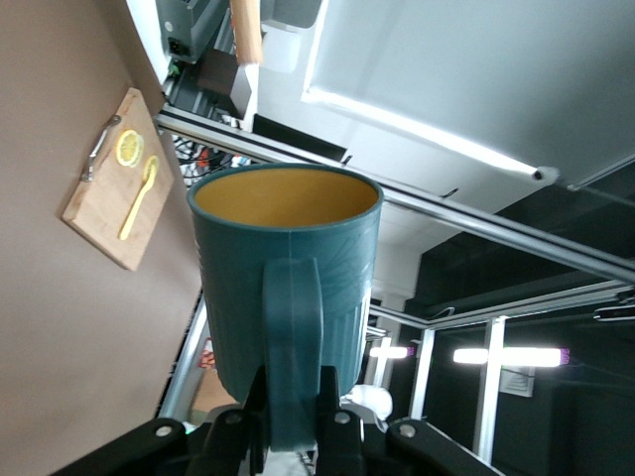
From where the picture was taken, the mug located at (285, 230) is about 124 millimeters away.
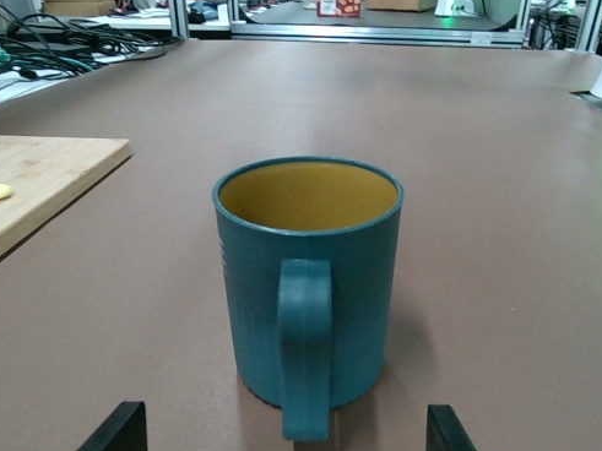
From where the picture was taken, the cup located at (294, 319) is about 157 millimeters away.
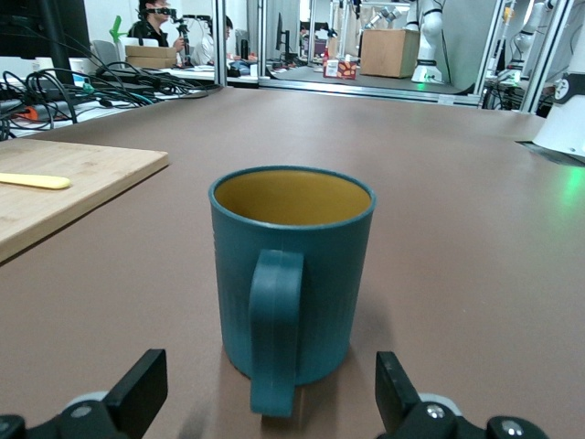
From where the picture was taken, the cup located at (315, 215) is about 211 millimeters away.
